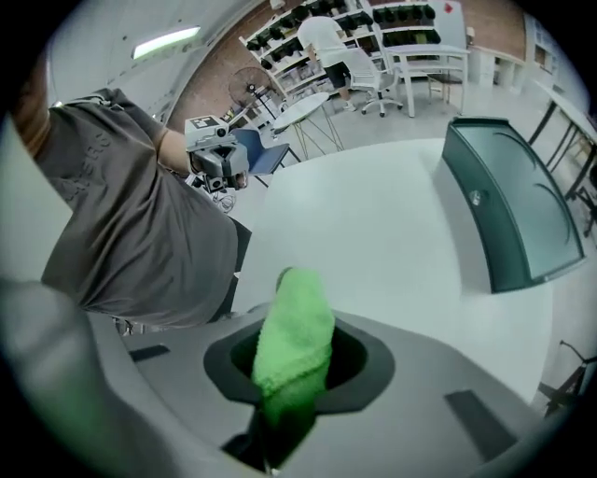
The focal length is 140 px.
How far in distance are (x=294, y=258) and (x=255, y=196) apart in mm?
1941

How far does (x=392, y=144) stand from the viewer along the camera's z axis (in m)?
0.236

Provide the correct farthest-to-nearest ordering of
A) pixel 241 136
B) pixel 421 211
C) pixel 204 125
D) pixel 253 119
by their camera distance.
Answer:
pixel 253 119 > pixel 241 136 > pixel 204 125 > pixel 421 211

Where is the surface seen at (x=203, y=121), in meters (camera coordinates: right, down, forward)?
(-0.200, -0.239, 0.202)

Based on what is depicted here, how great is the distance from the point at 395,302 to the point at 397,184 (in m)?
0.188

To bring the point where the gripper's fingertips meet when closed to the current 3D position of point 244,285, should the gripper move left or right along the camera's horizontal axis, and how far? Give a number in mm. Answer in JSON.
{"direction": "left", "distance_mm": 122}

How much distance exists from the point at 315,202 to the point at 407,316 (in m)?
0.248

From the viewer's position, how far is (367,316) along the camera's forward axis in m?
0.165

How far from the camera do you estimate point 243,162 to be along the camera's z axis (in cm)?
21.7

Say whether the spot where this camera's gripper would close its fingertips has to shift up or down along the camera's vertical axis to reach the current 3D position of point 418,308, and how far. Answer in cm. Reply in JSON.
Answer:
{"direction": "down", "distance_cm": 3.5}

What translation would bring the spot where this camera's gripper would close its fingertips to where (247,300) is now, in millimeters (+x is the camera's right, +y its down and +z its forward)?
(-109, 79, 172)

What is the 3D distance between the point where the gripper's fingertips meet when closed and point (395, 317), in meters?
0.141

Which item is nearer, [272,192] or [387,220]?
[387,220]

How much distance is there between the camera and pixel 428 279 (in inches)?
5.56

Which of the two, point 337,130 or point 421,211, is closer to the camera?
point 421,211

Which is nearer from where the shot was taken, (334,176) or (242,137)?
(334,176)

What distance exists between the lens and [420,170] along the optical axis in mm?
190

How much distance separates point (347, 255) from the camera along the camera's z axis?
0.212 m

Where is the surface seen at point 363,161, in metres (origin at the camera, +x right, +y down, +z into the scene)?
(0.128, -0.163, 0.258)

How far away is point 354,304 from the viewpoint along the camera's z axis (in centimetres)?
18.0

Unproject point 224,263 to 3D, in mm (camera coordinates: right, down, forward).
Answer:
(-269, 86, 449)

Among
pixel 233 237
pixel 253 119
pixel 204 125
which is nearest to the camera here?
pixel 204 125

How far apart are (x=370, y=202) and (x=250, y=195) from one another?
212.3 cm

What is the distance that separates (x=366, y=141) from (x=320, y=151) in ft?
1.868

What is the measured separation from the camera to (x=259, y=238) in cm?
32.8

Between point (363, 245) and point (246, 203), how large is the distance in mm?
2098

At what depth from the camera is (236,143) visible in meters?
0.235
